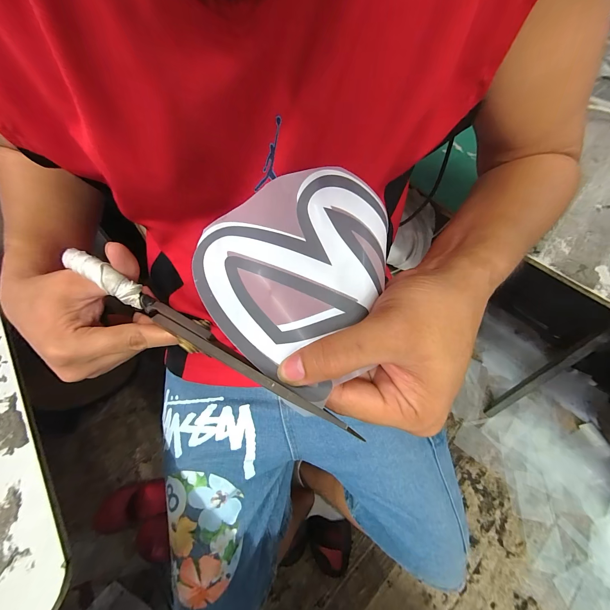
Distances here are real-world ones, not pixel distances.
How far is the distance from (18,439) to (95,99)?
10.69 inches

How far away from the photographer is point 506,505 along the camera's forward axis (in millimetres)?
834

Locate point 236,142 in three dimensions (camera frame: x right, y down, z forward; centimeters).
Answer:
(-5.1, -12.2, 20.4)

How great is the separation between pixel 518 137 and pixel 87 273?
0.357 meters

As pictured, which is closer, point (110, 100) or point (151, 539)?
point (110, 100)

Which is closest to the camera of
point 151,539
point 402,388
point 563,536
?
point 402,388

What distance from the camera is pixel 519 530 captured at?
0.797 m

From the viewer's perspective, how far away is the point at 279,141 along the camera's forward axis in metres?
0.201

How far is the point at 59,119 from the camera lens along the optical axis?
0.668 feet

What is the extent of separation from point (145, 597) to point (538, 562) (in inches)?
41.54

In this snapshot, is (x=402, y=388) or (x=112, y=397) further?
(x=112, y=397)

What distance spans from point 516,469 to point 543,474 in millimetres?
87

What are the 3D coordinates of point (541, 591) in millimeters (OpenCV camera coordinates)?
(630, 764, 726)

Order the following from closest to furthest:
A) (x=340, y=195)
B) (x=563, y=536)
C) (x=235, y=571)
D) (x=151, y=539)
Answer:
(x=340, y=195) → (x=235, y=571) → (x=151, y=539) → (x=563, y=536)

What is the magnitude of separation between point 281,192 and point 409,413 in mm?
155

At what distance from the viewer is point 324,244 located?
0.517 ft

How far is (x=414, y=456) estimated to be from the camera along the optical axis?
0.369 m

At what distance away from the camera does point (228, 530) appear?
33.6cm

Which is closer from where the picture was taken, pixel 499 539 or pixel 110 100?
pixel 110 100

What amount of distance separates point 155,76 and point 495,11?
0.684ft

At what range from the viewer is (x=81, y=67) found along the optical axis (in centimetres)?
16.2

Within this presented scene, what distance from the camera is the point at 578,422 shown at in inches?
37.31

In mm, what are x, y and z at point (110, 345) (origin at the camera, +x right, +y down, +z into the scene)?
(-137, 28, 192)
